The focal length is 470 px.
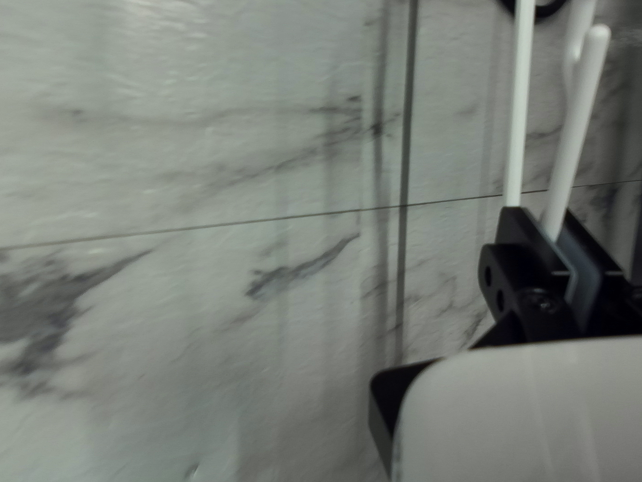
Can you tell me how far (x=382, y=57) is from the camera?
0.236 meters

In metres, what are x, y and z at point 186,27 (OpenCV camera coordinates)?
(-0.048, -0.077, 0.173)

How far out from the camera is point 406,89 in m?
0.250

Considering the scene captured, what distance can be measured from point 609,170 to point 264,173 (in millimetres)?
391

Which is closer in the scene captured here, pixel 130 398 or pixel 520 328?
pixel 520 328

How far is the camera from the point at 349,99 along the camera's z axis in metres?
0.226

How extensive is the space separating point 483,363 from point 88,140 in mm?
143

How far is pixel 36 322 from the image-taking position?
0.515ft

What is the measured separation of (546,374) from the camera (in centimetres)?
7.1

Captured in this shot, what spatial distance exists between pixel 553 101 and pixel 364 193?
0.207m

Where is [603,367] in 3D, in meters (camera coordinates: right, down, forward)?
(0.044, 0.019, 0.071)

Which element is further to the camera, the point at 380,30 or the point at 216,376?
the point at 380,30

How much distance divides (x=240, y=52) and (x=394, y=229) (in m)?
0.124

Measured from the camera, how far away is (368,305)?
258 millimetres

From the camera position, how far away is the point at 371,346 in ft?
0.871

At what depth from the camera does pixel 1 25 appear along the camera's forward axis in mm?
140

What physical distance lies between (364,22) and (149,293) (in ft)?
0.512

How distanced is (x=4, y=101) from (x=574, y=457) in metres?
0.166

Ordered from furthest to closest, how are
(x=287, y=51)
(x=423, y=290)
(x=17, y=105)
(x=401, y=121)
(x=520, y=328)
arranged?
(x=423, y=290), (x=401, y=121), (x=287, y=51), (x=17, y=105), (x=520, y=328)

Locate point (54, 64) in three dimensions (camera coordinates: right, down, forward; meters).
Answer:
(-0.082, -0.054, 0.150)

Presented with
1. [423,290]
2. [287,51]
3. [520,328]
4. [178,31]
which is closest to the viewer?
[520,328]

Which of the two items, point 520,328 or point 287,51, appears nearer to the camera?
point 520,328

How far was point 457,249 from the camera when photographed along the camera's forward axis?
12.00 inches
